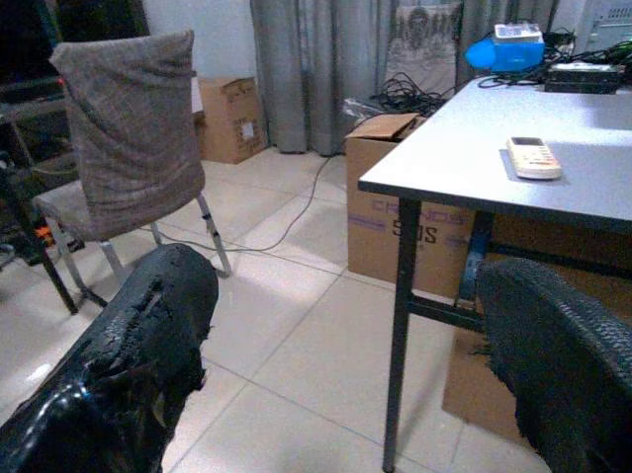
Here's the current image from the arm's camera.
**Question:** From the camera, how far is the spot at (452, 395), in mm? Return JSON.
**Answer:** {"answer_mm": 935}

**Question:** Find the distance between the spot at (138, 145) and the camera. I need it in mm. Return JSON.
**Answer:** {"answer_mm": 1039}

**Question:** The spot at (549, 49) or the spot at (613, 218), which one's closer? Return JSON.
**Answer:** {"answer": "spot at (613, 218)"}

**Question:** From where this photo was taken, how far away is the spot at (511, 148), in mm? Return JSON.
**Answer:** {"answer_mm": 549}

